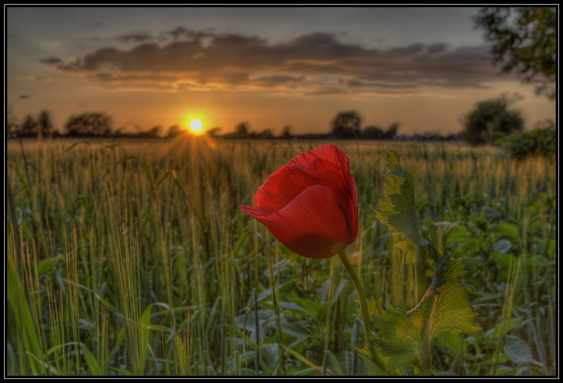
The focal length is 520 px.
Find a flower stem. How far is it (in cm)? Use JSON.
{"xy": [360, 295], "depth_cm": 33.5}
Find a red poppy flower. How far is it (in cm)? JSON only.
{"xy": [310, 203], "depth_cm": 32.3}
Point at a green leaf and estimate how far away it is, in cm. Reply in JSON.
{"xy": [427, 318], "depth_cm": 34.1}
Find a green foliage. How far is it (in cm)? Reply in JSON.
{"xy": [439, 294], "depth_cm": 33.3}
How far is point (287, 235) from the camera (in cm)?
33.2
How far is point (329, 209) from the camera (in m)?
0.330
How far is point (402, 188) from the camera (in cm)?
33.0
